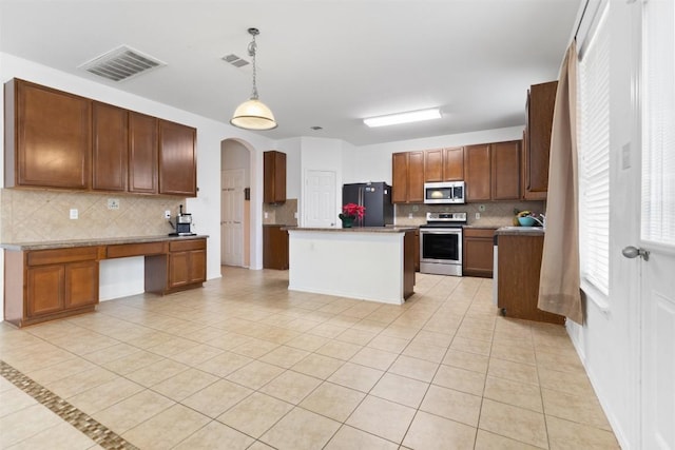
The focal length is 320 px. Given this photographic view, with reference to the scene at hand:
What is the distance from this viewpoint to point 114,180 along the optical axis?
157 inches

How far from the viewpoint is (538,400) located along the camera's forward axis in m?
1.89

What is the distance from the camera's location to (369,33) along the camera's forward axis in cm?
302

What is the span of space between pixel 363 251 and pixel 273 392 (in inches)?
96.1

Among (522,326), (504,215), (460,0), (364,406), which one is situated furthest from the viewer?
(504,215)

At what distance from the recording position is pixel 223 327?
10.4 feet

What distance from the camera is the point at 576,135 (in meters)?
2.39

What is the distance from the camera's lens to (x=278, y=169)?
6836 millimetres

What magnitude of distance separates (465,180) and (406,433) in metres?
5.39

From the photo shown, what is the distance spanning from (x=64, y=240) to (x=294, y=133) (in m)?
4.23

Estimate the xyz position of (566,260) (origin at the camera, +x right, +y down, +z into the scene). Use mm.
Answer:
(1810, 283, 2496)

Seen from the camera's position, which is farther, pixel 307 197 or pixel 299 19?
pixel 307 197

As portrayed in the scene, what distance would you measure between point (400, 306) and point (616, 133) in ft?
9.07

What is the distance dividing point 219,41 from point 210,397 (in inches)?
124

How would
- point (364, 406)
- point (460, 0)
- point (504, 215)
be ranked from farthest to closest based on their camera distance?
1. point (504, 215)
2. point (460, 0)
3. point (364, 406)

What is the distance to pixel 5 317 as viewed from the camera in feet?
11.1

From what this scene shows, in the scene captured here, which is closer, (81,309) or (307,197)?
(81,309)

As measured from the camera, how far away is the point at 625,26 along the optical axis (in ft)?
5.14

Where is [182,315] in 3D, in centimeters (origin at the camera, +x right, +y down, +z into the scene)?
(-174, 102, 355)

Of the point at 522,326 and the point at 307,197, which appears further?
the point at 307,197

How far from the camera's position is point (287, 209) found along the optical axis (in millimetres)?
6961

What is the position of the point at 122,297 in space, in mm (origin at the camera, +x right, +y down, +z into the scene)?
(-2969, 1007, 4375)

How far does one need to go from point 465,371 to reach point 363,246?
2.17 m
